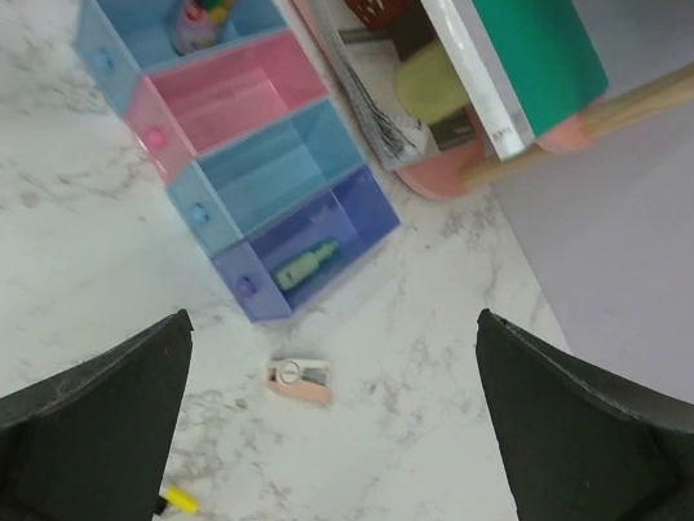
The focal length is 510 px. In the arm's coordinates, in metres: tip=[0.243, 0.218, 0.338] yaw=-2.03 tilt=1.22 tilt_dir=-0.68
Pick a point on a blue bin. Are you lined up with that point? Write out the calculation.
Blue bin: at (127, 22)
Going straight down, the gripper lands at: (126, 380)
Error right in the picture ~ -0.041 m
Error up in the picture ~ 0.308 m
Picture right, in the arm's axes = (cos(yaw), sin(yaw)) = (cos(-2.03), sin(-2.03)) = (-0.443, -0.896)
Picture up, in the arm's axes = (-sin(yaw), cos(yaw)) = (0.896, -0.443)
Move = error right * picture right + error up * picture up = -0.041 * (-0.443, -0.896) + 0.308 * (0.896, -0.443) = (0.294, -0.100) m
Goal = tip + move = (0.243, 0.218) + (0.294, -0.100) = (0.537, 0.118) m
Distance to move = sqrt(0.294**2 + (-0.100)**2) = 0.311 m
Lined up (within 0.02 m)? 0.311 >= 0.02, so no
